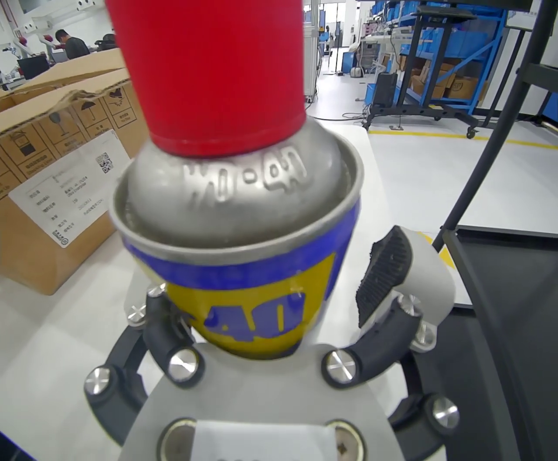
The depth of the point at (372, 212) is 10in.
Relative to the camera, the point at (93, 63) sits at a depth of 12in.
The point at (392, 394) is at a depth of 5in.
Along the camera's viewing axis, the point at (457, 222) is 19in out.
